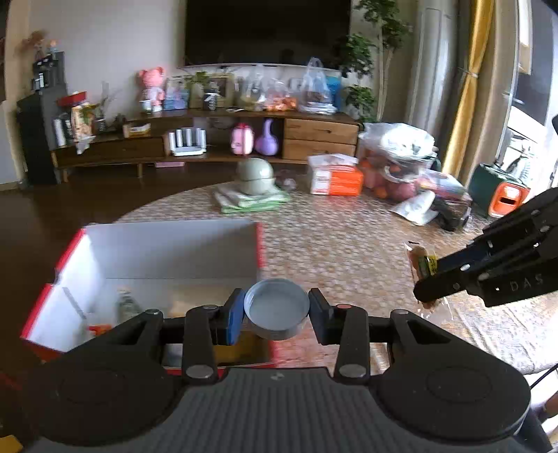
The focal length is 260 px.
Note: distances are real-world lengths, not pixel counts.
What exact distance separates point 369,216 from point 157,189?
5.123ft

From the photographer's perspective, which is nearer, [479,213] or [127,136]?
[479,213]

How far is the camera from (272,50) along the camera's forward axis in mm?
1519

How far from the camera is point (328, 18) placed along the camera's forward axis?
1362 mm

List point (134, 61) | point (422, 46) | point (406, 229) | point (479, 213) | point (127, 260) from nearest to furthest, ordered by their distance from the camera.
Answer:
point (127, 260), point (406, 229), point (479, 213), point (422, 46), point (134, 61)

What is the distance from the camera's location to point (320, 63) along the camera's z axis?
155.5 cm

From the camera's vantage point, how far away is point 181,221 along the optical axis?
1.124 ft

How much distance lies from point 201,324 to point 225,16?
202.8cm

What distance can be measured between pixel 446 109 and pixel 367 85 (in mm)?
613

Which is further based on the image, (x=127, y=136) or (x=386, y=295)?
(x=127, y=136)

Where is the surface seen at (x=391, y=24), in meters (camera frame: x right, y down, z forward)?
(0.785, -1.424, 1.229)

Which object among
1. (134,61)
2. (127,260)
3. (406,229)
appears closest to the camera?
(127,260)

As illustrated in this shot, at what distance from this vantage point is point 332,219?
57.4cm

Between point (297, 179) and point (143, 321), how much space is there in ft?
2.079

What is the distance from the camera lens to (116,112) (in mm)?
1745

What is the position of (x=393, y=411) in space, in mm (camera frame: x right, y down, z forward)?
(25, 38, 41)

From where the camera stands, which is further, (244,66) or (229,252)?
(244,66)

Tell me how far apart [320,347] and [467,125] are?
1831 mm

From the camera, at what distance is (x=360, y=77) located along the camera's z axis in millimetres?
1563

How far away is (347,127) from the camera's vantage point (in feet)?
5.333

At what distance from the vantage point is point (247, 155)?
178.5 cm

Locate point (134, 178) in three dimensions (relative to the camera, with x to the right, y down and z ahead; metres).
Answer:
(-1.124, -0.424, 1.820)

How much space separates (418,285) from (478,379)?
0.465ft
